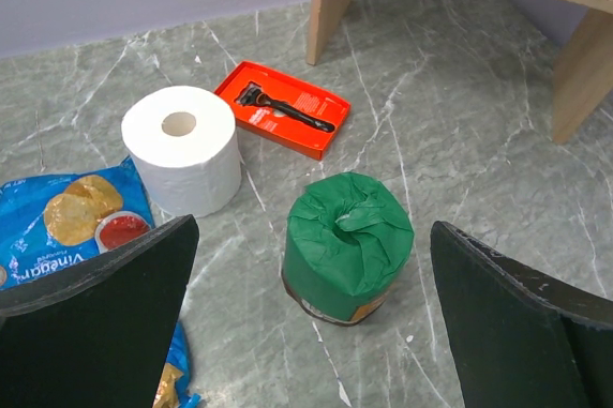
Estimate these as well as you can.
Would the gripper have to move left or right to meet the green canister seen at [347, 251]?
Right, judging by the image.
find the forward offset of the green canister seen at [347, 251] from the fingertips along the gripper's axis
9.7 centimetres or so.
